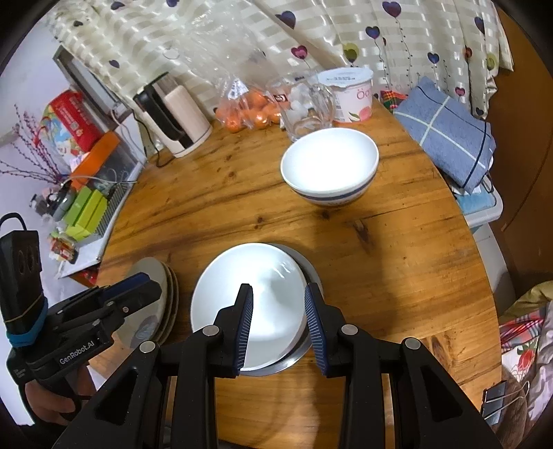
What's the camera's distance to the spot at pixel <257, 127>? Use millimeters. 432 mm
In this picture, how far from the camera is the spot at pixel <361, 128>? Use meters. 0.316 m
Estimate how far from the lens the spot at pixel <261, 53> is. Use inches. 14.6 in
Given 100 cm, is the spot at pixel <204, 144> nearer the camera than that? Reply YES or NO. YES
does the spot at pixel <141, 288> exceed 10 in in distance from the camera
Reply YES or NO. NO
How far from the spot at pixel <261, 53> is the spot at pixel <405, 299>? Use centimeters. 56.0 cm
